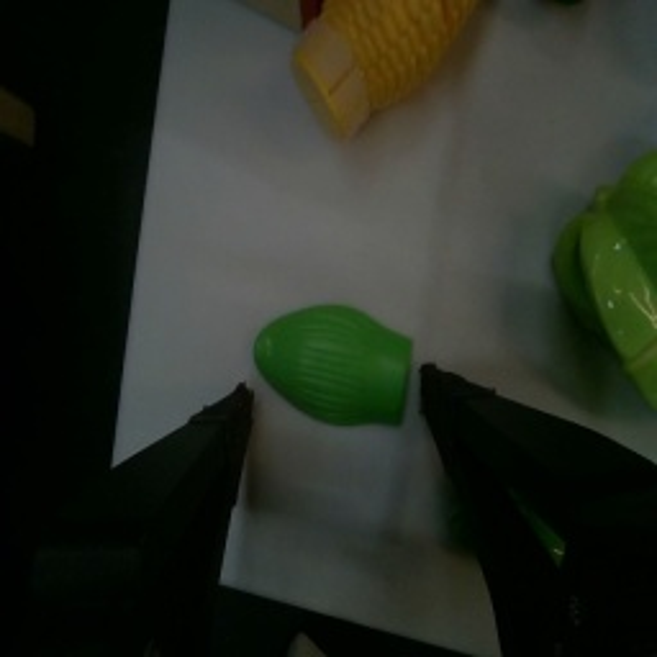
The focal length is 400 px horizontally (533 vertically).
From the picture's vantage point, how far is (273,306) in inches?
5.98

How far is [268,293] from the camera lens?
15.2 centimetres

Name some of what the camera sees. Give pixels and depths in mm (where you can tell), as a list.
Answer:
- yellow corn cob (388, 47)
- green leafy vegetable (619, 283)
- white mat (221, 232)
- corn husk (337, 365): 138 mm

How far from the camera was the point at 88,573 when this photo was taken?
0.068m

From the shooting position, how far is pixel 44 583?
0.223 feet

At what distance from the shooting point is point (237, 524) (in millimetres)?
156

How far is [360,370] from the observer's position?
0.452ft
